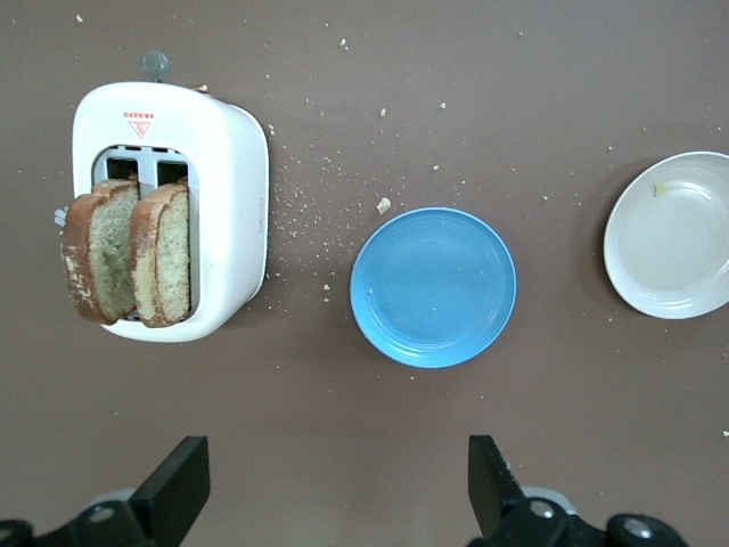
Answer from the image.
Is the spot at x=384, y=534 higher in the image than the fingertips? No.
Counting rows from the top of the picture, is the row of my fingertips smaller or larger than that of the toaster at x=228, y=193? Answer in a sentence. The row number is larger for the fingertips.
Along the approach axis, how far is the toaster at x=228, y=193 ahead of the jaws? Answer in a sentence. Measured along the approach axis, the fingertips are short of the toaster at x=228, y=193 by 9 in.
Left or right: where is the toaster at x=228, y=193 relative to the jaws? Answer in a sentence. To bring the tool in line with the toaster at x=228, y=193, nudge it left.
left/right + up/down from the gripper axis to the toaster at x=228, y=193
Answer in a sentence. To center the toaster at x=228, y=193 on the tool axis, the gripper moves 4 in to the left and 5 in up.
